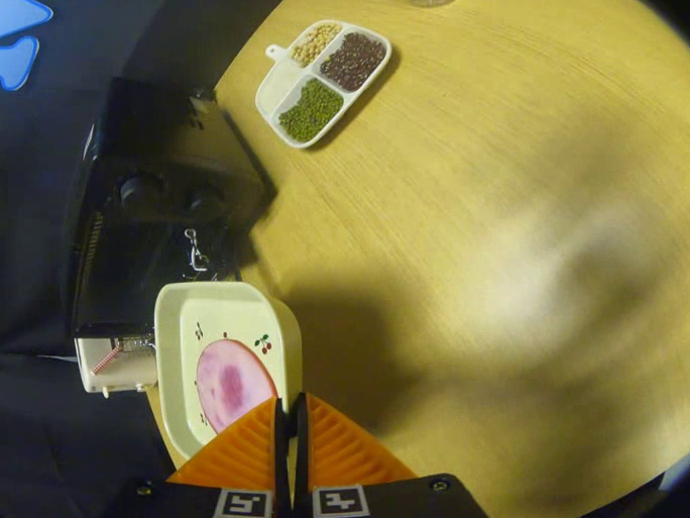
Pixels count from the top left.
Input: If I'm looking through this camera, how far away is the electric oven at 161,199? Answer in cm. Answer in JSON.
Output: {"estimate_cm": 25.1}
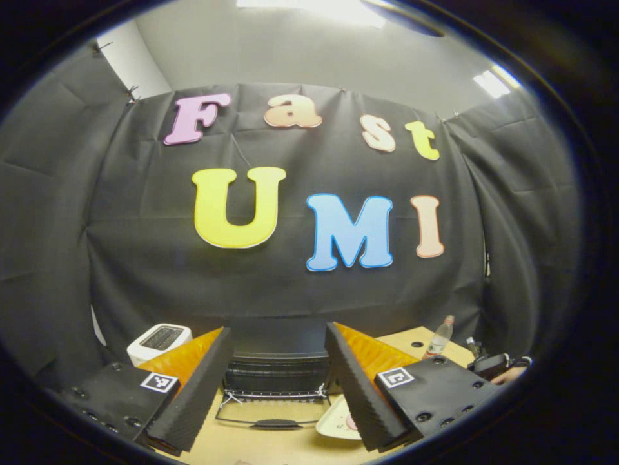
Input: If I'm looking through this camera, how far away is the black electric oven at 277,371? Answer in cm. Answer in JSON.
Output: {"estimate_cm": 43.9}
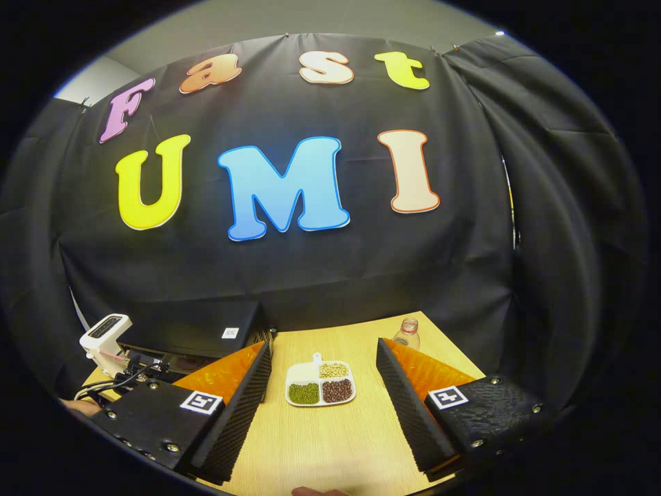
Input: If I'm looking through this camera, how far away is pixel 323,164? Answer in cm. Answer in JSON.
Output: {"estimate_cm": 53.7}
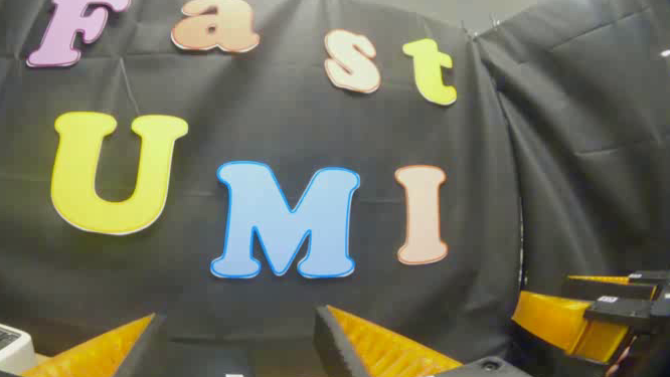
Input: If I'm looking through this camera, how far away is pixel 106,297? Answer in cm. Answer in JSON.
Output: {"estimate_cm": 58.0}
